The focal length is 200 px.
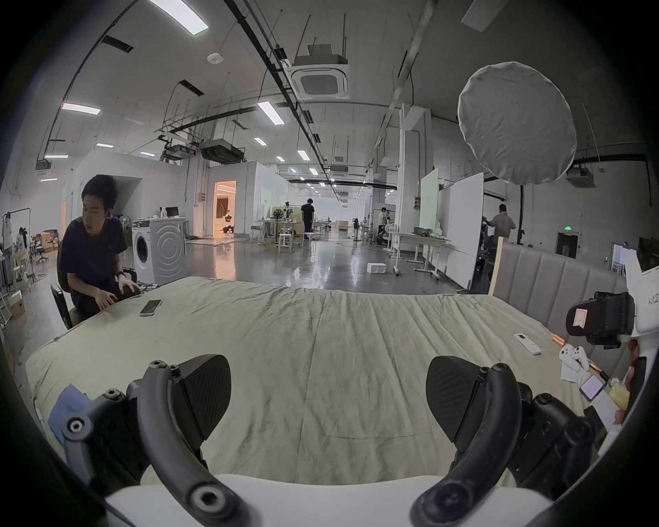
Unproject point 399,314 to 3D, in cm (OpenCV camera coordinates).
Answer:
(28.8, 20.7, 75.8)

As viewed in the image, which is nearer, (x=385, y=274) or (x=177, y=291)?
(x=177, y=291)

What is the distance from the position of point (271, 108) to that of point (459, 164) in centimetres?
667.7

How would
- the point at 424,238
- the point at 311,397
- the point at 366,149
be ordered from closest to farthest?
the point at 311,397, the point at 424,238, the point at 366,149

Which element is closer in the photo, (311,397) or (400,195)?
(311,397)

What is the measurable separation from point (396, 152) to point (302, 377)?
7631mm

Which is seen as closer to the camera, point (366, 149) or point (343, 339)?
point (343, 339)

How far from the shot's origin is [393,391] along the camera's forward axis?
14.30 inches

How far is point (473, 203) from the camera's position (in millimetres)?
2317

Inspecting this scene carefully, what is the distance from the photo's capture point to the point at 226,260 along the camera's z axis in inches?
148.24

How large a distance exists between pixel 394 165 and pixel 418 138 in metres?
1.615

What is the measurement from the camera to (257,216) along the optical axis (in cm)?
676.4

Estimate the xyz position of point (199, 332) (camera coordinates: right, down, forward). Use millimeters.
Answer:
(-410, 217, 506)

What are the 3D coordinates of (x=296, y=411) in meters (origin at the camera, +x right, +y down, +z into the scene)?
(-0.064, 0.284, 0.304)

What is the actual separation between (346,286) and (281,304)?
1.925m

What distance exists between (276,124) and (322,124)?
106.02 inches

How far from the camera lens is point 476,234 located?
7.298ft

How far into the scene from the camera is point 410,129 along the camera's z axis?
3.956 metres

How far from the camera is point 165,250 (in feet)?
6.065

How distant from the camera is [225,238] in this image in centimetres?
624.3

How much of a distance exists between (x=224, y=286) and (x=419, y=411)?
38.68 inches

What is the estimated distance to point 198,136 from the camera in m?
5.110

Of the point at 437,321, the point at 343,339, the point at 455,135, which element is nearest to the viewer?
the point at 343,339
